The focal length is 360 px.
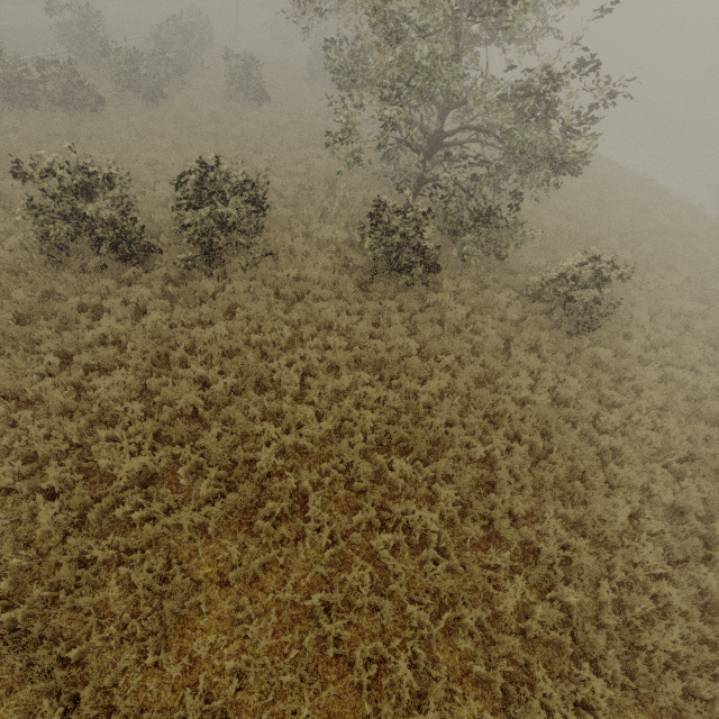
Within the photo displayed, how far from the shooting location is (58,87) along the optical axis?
1617cm

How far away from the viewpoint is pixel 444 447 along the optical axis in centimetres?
813

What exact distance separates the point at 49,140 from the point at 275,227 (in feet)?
35.8

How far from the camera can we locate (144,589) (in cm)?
518

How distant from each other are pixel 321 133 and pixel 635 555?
23.8 meters

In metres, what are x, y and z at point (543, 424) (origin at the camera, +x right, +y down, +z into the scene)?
(4.51, 1.59, 8.83)

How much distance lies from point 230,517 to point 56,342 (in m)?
5.62

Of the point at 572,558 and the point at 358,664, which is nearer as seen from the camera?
the point at 358,664

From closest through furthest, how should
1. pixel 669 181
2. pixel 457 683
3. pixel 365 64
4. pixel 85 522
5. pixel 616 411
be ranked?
pixel 457 683 → pixel 85 522 → pixel 616 411 → pixel 365 64 → pixel 669 181

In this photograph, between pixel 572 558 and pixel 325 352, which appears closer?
pixel 572 558

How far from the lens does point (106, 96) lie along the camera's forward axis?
1978 cm

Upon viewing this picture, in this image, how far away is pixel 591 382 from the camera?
10.4 meters

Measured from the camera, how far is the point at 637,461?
8.13 meters

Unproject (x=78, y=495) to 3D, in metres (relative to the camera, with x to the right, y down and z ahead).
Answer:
(-4.72, 2.29, 6.04)

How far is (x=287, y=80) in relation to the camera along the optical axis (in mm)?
29125

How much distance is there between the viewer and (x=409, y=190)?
1036 cm

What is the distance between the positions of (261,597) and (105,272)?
9.28m

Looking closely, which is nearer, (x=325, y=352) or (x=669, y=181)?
(x=325, y=352)

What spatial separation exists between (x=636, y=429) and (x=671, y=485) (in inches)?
63.4

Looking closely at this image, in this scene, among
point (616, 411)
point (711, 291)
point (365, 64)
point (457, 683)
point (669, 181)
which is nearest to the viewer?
point (457, 683)

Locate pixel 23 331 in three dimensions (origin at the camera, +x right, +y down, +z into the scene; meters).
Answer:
(-7.42, -0.61, 7.93)
